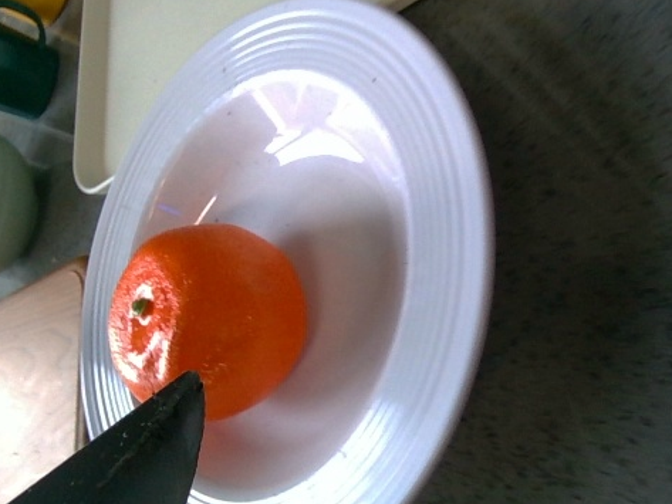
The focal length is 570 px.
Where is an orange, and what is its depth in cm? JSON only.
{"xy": [208, 300], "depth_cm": 18.5}
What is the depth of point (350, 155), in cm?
21.8
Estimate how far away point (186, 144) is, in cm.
25.7
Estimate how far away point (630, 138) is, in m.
0.163
